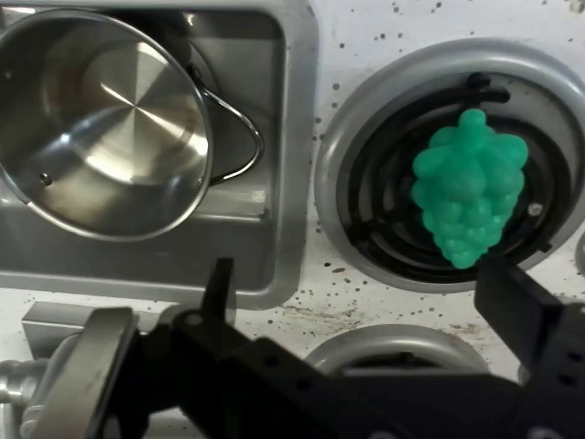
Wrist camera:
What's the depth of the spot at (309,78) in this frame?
0.200 m or so.
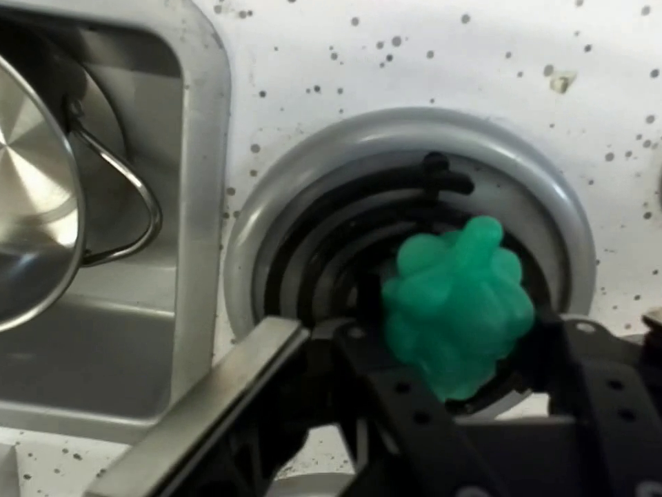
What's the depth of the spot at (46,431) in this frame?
0.209 m or so.
